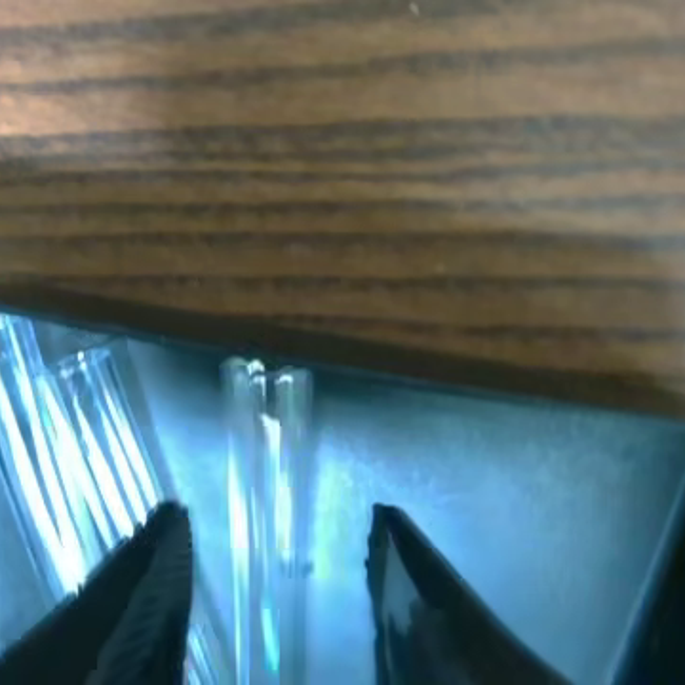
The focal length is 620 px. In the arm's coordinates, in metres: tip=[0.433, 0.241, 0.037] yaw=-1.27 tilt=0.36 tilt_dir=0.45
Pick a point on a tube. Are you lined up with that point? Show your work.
Tube: pixel (265, 411)
Where the gripper would land: (309, 423)
Gap right in the picture ≈ -0.010 m
Gap up in the picture ≈ 0.003 m
Picture right, in the arm's axes = (cos(yaw), sin(yaw)) = (cos(-1.27), sin(-1.27)) = (0.296, -0.955)
Picture up, in the arm's axes = (-sin(yaw), cos(yaw)) = (0.955, 0.296)
Move = gap right × picture right + gap up × picture up = -0.010 × (0.296, -0.955) + 0.003 × (0.955, 0.296) = (0.000, 0.010) m
Target = tip + move = (0.433, 0.241) + (0.000, 0.010) = (0.433, 0.251) m
Length of the move = √(0.000² + 0.010²) = 0.010 m
Lined up (within 0.02 m)? 0.010 < 0.02, so yes
